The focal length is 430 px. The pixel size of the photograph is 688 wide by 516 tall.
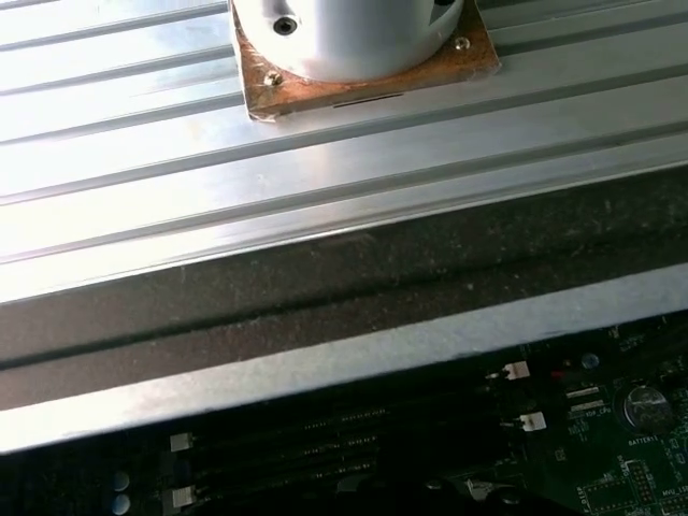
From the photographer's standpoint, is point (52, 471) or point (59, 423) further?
point (52, 471)

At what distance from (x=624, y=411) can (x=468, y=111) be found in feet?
0.604

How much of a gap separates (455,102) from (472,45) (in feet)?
0.124

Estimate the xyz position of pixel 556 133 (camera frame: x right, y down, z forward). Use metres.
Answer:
(0.130, -0.080, 0.259)

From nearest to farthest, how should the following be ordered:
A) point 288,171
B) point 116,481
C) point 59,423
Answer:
1. point 59,423
2. point 116,481
3. point 288,171

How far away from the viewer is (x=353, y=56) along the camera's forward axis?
0.246m

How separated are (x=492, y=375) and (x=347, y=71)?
18.8 centimetres

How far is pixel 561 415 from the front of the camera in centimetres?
18.3

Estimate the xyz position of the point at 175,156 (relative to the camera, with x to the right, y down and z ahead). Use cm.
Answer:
(-10.2, -6.6, 25.9)

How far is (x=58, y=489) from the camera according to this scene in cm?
17.8

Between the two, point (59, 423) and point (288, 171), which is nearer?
point (59, 423)

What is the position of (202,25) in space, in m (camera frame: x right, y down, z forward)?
(-0.096, -0.163, 0.288)

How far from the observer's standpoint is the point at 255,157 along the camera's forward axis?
0.256m

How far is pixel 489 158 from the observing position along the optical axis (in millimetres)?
255

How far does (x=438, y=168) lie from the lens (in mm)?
253

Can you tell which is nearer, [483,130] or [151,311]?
[151,311]

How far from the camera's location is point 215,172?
254mm

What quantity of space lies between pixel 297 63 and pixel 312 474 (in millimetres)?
224

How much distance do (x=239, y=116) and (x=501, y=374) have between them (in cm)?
20.9

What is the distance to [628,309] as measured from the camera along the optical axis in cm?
5.3

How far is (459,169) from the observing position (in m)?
0.253

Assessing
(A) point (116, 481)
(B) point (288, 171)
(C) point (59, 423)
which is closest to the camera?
(C) point (59, 423)

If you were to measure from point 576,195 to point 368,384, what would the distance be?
148 mm
